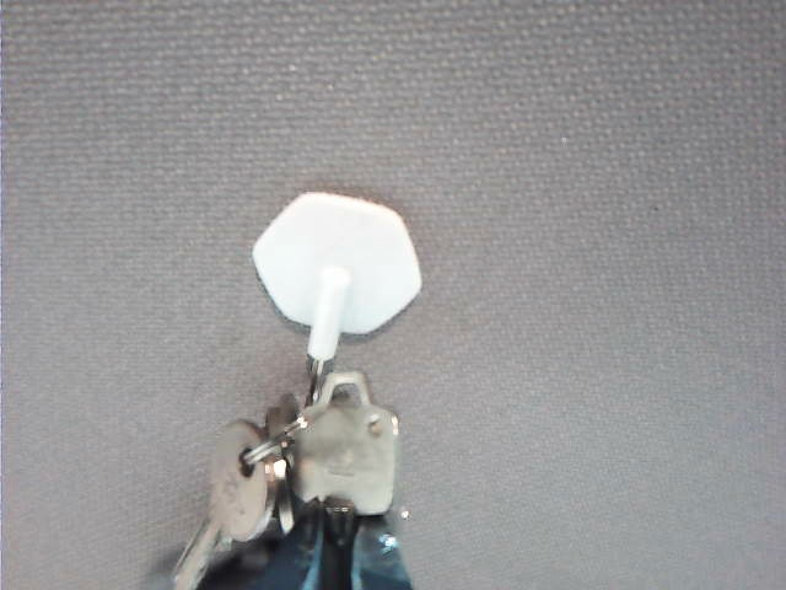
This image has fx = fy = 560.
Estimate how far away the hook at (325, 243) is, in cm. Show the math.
Real size: about 3.2 cm
Endpoints: (296, 198), (380, 325)
Apparent size = sqrt((380 - 296)^2 + (325 - 198)^2) = 152 px
Depth = focal length * real size / apparent size = 560 * 3.2 / 152 = 11.8 cm
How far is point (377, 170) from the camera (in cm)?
10.3
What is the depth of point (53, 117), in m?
0.10
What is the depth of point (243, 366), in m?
0.13
